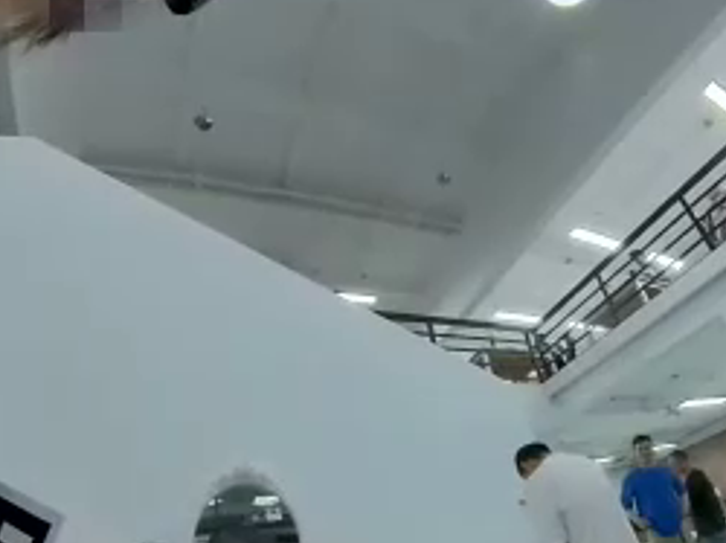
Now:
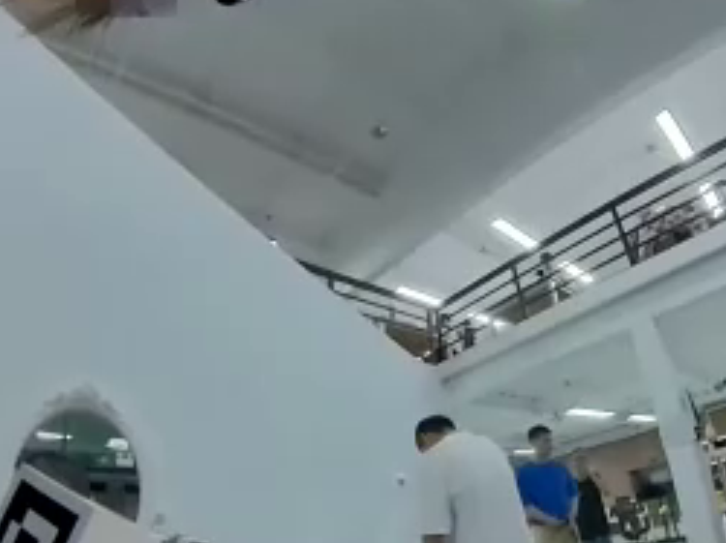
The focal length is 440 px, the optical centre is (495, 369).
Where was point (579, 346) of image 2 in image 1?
[676, 341]
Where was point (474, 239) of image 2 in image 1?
[558, 253]
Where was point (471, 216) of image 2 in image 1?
[549, 232]
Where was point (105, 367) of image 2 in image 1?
[255, 447]
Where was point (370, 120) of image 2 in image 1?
[433, 168]
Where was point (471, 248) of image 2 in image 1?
[558, 261]
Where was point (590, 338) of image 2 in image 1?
[685, 331]
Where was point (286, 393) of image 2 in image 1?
[408, 440]
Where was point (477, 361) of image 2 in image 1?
[579, 374]
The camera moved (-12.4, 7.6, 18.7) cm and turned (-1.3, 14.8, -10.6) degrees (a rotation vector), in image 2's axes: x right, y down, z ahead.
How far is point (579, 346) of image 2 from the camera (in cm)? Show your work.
Same point in image 1: (676, 341)
Lens distortion: too large to triangulate
Depth by eye ≈ 390.1 cm
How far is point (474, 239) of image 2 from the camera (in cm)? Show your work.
Same point in image 1: (558, 253)
Lens distortion: small
Corrected for the turn = (558, 253) rotated by (1.3, -14.8, 10.6) degrees = (466, 246)
Parallax in x = 466 - 474 = -8 px, too small to triangulate
Depth by eye ≈ 703.8 cm
